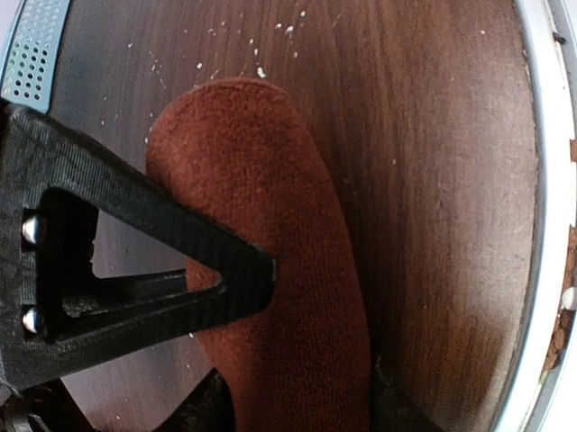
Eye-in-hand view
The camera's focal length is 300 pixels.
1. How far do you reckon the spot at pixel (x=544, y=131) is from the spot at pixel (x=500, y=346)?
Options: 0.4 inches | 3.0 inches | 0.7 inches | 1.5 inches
3.0 inches
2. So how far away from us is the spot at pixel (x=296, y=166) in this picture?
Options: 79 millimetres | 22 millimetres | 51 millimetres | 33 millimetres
79 millimetres
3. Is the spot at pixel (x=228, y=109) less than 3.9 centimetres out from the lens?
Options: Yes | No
No
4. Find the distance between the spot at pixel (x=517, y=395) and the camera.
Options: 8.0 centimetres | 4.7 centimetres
8.0 centimetres
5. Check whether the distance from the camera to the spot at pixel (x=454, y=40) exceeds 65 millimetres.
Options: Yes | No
Yes
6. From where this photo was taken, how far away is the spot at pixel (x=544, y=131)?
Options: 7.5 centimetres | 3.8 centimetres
7.5 centimetres
